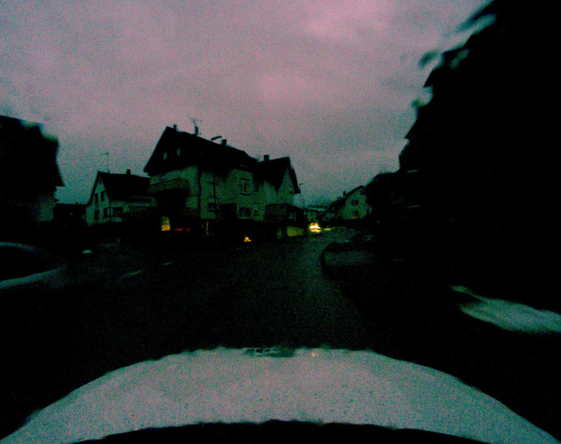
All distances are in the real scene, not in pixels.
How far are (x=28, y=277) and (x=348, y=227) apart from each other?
70.6m

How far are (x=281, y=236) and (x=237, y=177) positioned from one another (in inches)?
380

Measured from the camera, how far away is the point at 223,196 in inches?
1323

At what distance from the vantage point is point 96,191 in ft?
160

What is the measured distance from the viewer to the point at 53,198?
64.8 ft

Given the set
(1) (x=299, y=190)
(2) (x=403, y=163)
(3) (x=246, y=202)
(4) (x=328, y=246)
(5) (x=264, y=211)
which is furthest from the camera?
(1) (x=299, y=190)

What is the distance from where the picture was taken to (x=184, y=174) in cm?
3181

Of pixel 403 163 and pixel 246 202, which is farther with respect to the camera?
pixel 246 202

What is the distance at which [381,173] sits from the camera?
144ft

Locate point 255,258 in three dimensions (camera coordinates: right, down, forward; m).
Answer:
(-1.14, 1.66, 14.80)

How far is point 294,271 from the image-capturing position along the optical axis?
35.6ft

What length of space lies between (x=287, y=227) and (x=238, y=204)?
11.4 m

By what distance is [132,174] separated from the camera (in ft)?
173

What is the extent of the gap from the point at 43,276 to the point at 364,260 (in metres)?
10.3

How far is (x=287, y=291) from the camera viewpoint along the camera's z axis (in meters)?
7.59

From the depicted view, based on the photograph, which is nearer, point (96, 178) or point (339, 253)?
point (339, 253)

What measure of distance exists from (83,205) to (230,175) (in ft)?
131

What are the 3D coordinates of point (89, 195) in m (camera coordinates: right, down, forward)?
(-30.26, -4.20, 49.77)

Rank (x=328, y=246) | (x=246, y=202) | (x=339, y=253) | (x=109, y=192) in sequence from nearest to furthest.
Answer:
(x=339, y=253), (x=328, y=246), (x=246, y=202), (x=109, y=192)

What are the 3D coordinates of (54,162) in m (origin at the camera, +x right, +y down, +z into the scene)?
(-14.96, -3.84, 20.67)

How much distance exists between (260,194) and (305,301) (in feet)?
108

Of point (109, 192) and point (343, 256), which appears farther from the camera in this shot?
point (109, 192)

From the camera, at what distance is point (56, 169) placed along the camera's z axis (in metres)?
20.5
